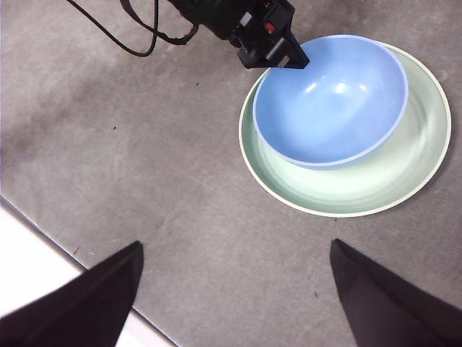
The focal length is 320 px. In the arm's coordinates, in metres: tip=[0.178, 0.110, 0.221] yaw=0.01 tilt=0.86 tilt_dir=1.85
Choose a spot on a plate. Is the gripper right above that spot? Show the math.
Plate: pixel (390, 181)
Where the gripper would land: (300, 298)
Gap right in the picture ~ 0.092 m
Gap up in the picture ~ 0.102 m
Picture right, in the arm's axes = (cos(yaw), sin(yaw)) = (cos(0.01), sin(0.01)) = (1.000, 0.010)
Picture up, in the arm's axes = (-sin(yaw), cos(yaw)) = (-0.010, 1.000)
Move = gap right * picture right + gap up * picture up = 0.092 * (1.000, 0.010) + 0.102 * (-0.010, 1.000) = (0.091, 0.103) m
Target = tip + move = (0.178, 0.110) + (0.091, 0.103) = (0.269, 0.213) m
Distance to move = sqrt(0.091**2 + 0.103**2) = 0.137 m
Lined up (within 0.02 m)? 0.137 >= 0.02, so no
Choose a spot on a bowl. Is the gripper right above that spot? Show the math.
Bowl: pixel (331, 98)
Where the gripper would land: (300, 298)
Gap right in the picture ~ 0.050 m
Gap up in the picture ~ 0.200 m
Picture right, in the arm's axes = (cos(yaw), sin(yaw)) = (cos(0.01), sin(0.01)) = (1.000, 0.010)
Picture up, in the arm's axes = (-sin(yaw), cos(yaw)) = (-0.010, 1.000)
Move = gap right * picture right + gap up * picture up = 0.050 * (1.000, 0.010) + 0.200 * (-0.010, 1.000) = (0.048, 0.201) m
Target = tip + move = (0.178, 0.110) + (0.048, 0.201) = (0.226, 0.311) m
Distance to move = sqrt(0.048**2 + 0.201**2) = 0.207 m
Lined up (within 0.02 m)? 0.207 >= 0.02, so no
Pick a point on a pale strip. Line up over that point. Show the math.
Pale strip: pixel (29, 275)
Where the gripper would land: (300, 298)
Gap right in the picture ~ -0.303 m
Gap up in the picture ~ 0.028 m
Picture right, in the arm's axes = (cos(yaw), sin(yaw)) = (cos(0.01), sin(0.01)) = (1.000, 0.010)
Picture up, in the arm's axes = (-sin(yaw), cos(yaw)) = (-0.010, 1.000)
Move = gap right * picture right + gap up * picture up = -0.303 * (1.000, 0.010) + 0.028 * (-0.010, 1.000) = (-0.303, 0.025) m
Target = tip + move = (0.178, 0.110) + (-0.303, 0.025) = (-0.125, 0.135) m
Distance to move = sqrt((-0.303)**2 + 0.025**2) = 0.304 m
Lined up before the move (within 0.02 m)? 0.304 >= 0.02, so no
